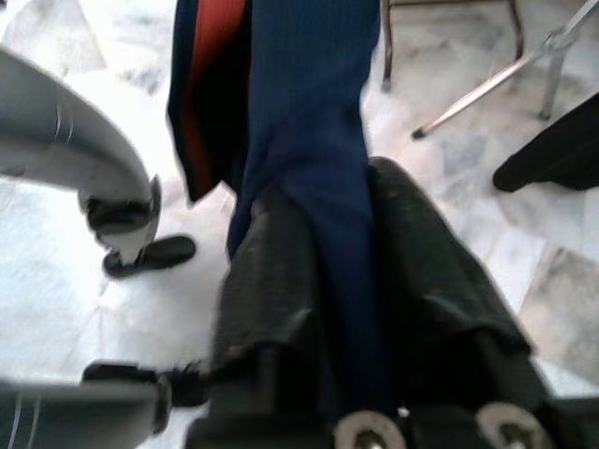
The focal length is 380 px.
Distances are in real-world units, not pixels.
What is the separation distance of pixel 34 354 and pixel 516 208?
1.16 metres

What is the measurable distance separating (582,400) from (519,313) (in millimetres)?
974

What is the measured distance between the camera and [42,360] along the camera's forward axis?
73.8cm

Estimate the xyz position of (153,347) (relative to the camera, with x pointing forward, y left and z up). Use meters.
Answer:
(0.762, 0.300, -0.261)

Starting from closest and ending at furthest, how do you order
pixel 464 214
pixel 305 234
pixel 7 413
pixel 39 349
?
1. pixel 305 234
2. pixel 7 413
3. pixel 39 349
4. pixel 464 214

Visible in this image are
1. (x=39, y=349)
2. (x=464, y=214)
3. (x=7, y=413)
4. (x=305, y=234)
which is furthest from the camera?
(x=464, y=214)

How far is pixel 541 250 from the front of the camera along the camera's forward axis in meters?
0.96

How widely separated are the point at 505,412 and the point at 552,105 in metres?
1.27

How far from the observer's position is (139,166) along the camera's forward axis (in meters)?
0.44

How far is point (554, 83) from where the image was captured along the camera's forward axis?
0.98m

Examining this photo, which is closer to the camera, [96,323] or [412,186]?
[412,186]

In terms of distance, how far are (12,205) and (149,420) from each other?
28.47 inches

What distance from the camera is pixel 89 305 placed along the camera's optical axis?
78.3cm

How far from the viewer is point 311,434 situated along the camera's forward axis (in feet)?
0.19

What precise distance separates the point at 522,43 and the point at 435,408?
53.85 inches

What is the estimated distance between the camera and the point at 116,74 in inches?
40.40

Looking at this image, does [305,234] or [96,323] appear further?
[96,323]

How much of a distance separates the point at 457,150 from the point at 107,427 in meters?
1.00

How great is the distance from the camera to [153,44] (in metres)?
1.08

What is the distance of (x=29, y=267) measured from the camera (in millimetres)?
805

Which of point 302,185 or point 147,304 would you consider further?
point 147,304

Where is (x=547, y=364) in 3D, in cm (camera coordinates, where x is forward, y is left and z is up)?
(86.2, -56.3, -33.3)

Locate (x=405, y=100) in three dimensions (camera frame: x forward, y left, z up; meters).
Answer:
(1.086, -0.298, 0.341)
